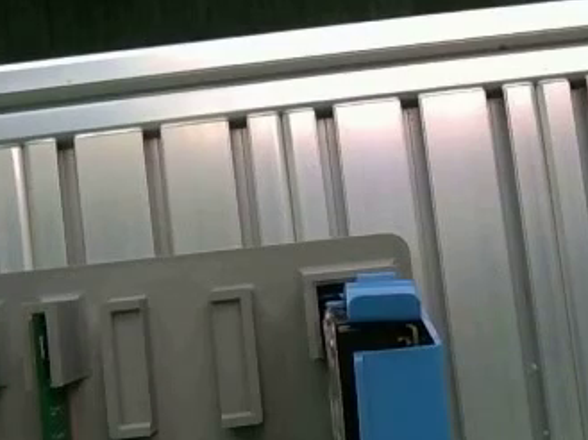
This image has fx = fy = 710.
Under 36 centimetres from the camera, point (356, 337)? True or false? True.
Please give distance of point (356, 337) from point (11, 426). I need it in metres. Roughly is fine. Roughly 0.22 metres.
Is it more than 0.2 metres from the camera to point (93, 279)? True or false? True.
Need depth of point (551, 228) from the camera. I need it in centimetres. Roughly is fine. Roughly 32 centimetres.
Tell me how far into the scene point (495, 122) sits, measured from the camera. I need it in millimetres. Roughly 325 millimetres.
